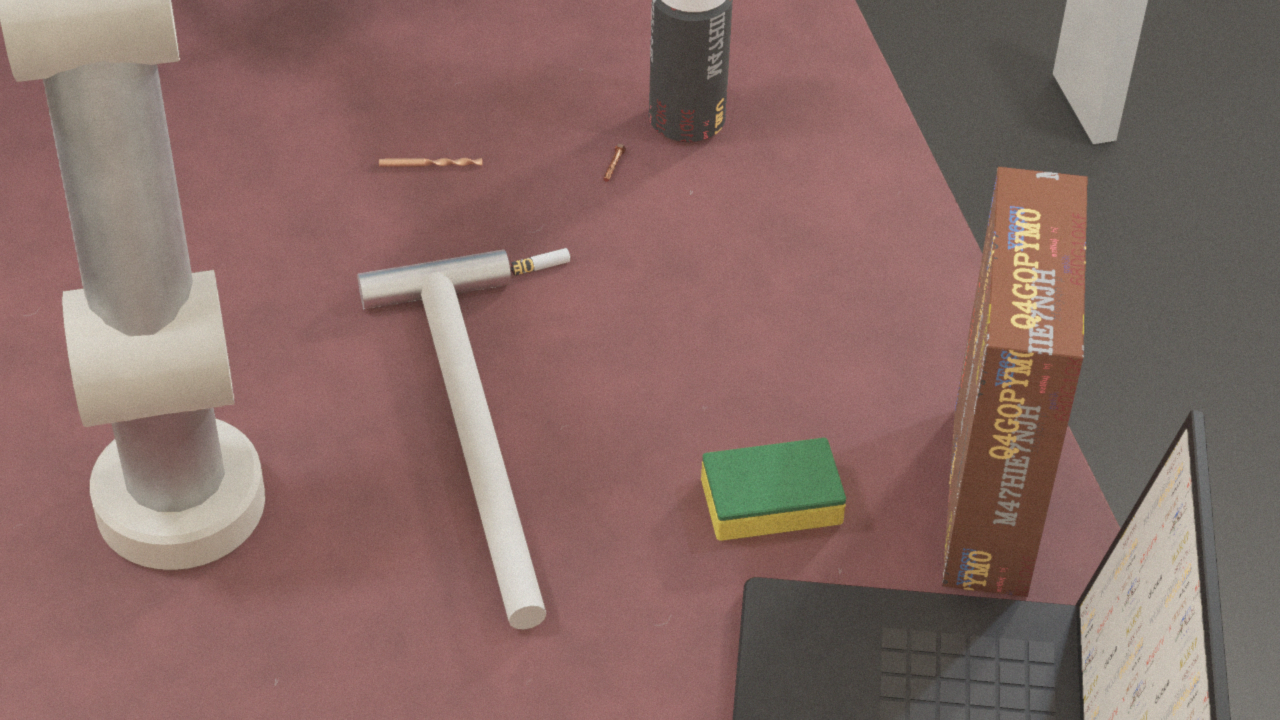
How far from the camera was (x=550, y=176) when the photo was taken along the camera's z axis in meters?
1.83

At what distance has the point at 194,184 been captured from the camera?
1812mm

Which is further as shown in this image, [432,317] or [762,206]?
[762,206]

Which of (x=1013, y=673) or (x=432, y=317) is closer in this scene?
(x=1013, y=673)

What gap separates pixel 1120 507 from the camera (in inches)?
111.03

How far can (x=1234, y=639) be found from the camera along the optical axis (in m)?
2.69

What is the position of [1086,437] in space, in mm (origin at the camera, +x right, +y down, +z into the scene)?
(554, 96, 2895)

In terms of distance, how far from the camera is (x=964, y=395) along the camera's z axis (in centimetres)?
156.6

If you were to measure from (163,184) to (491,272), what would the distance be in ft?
1.20

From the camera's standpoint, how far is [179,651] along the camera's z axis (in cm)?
151.4

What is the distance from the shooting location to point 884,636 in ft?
4.97

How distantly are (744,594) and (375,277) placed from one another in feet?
1.25

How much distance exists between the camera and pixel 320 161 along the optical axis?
1832 millimetres

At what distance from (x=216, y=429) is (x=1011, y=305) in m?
0.52

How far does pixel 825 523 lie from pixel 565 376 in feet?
0.74

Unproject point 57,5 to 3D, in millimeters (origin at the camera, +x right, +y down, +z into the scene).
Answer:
(-328, -200, 1316)

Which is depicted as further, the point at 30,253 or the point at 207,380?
the point at 30,253

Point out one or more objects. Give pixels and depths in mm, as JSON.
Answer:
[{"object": "sponge", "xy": [772, 488], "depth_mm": 1579}, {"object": "hammer", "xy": [469, 407], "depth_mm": 1627}]
